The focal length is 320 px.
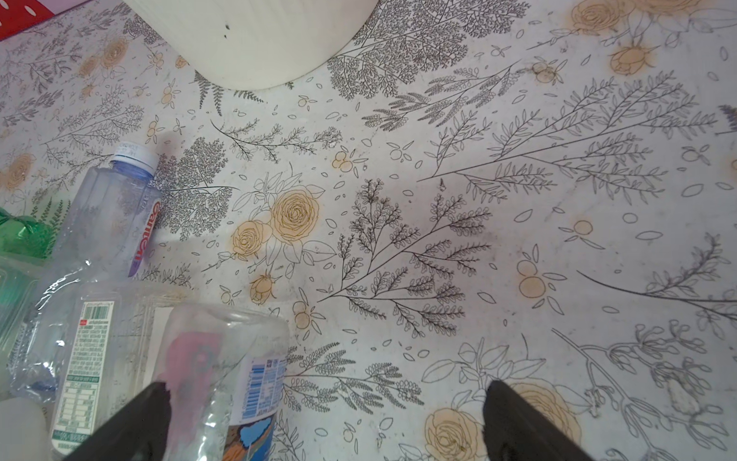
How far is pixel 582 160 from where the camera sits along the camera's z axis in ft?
0.683

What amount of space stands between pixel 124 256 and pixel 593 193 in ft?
1.046

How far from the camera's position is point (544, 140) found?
0.216 metres

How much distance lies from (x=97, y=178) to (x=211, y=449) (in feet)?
0.659

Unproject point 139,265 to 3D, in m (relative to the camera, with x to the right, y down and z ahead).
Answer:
(-0.197, 0.028, 0.255)

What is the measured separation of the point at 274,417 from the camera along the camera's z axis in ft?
0.588

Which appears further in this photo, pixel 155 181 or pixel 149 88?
pixel 149 88

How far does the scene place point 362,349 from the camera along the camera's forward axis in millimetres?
203

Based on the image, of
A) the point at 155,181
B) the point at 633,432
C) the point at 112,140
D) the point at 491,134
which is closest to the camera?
the point at 633,432

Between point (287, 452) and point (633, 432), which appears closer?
point (633, 432)

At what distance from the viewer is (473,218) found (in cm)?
21.1

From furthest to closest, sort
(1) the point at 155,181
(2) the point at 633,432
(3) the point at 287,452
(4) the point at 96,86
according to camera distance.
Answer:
(4) the point at 96,86, (1) the point at 155,181, (3) the point at 287,452, (2) the point at 633,432

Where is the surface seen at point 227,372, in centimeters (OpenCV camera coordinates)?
(-7.1, 6.6, 15.5)

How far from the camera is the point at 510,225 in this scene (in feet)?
0.677

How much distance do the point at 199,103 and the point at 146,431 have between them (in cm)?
28.8

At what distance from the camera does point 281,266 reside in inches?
9.00

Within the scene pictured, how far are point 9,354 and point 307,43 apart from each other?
0.971 ft

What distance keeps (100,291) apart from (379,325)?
178 millimetres

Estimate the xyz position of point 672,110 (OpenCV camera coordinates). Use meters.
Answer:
(0.171, -0.064, 0.206)

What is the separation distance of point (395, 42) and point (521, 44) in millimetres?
89

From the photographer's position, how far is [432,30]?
0.837 feet

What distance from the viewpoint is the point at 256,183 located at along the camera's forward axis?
0.826ft

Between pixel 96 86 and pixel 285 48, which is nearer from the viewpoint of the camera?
pixel 285 48
